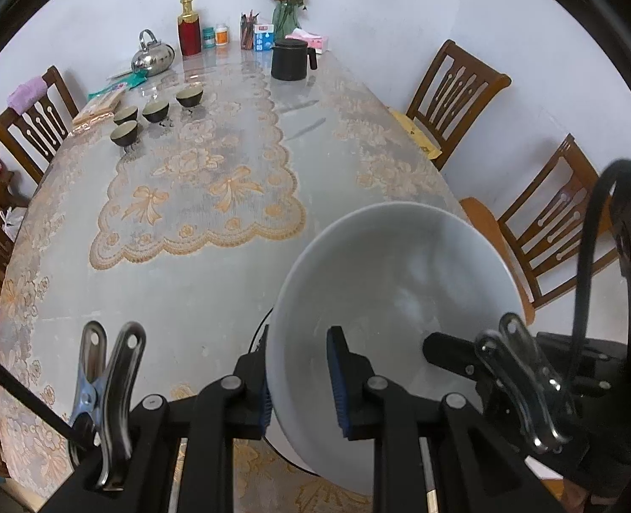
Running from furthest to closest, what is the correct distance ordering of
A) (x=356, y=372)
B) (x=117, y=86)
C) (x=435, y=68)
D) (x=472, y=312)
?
(x=435, y=68) > (x=117, y=86) > (x=472, y=312) > (x=356, y=372)

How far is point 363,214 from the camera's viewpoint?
115mm

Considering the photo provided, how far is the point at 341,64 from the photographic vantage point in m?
0.665

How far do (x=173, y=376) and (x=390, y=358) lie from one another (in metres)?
0.203

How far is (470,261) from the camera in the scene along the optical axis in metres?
0.121

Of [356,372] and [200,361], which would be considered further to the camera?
[200,361]

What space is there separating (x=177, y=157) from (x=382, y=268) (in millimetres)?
377

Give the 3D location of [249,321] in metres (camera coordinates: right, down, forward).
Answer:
(-0.066, 0.065, 0.247)

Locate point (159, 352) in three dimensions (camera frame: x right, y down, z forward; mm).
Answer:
(-157, 97, 214)

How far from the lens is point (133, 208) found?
0.297m

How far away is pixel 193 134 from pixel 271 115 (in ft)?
0.495

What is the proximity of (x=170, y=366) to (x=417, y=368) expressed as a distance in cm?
22.1

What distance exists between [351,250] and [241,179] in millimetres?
270

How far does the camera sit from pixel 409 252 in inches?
5.28

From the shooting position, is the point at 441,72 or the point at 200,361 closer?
the point at 200,361

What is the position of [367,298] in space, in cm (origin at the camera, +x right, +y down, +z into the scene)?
(2.9, 2.3, 14.0)

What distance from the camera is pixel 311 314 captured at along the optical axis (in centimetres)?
11.9

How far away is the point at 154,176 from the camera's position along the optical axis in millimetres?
331

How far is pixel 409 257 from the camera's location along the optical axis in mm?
136

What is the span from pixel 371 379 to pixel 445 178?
49.97 inches

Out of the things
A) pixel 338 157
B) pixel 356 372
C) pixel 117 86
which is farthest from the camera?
pixel 117 86

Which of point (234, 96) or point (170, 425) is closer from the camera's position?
point (170, 425)

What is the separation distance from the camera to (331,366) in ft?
0.318
